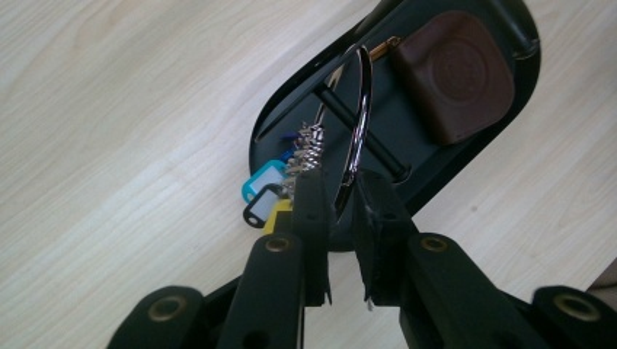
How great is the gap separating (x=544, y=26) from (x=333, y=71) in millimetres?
230

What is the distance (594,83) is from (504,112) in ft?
0.460

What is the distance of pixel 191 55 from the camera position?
0.865 ft

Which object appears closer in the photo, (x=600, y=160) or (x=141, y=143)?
(x=141, y=143)

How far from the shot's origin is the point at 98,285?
0.835 feet

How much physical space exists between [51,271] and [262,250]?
0.271 metres

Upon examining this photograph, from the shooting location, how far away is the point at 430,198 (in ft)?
0.954

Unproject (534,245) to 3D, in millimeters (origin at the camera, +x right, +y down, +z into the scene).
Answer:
(230, 72, 319)

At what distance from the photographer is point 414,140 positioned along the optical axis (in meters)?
0.296

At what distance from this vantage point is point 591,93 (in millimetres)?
329

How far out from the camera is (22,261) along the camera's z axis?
0.246 metres

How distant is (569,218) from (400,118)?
0.697 feet

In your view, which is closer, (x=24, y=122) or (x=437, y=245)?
(x=437, y=245)

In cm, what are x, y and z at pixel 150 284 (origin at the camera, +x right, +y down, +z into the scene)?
(-13.2, 9.1, 26.1)

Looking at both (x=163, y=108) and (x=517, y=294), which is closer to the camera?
(x=163, y=108)

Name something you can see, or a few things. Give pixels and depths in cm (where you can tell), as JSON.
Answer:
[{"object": "key ring", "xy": [357, 131]}, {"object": "tray", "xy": [412, 121], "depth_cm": 29.5}]

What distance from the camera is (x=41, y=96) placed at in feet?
0.806

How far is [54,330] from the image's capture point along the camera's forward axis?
0.820ft
